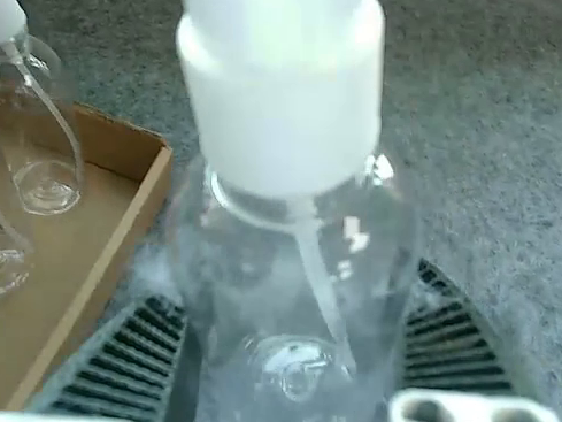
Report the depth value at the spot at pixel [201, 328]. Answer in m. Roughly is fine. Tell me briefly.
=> Along the camera's viewing axis, the spot at pixel [201, 328] is 0.11 m out.
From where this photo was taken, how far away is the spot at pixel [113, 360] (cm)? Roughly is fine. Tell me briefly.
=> The spot at pixel [113, 360] is at a depth of 9 cm.
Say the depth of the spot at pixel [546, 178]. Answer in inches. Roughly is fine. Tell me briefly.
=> The distance from the camera to the spot at pixel [546, 178] is 14 in.
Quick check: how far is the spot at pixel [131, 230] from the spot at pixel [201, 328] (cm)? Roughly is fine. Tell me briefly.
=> The distance from the spot at pixel [131, 230] to the spot at pixel [201, 328] is 14 cm.
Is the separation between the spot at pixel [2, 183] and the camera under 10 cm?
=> No
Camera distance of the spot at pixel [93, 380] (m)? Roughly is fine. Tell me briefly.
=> From the viewpoint of this photo, the spot at pixel [93, 380] is 0.09 m away.
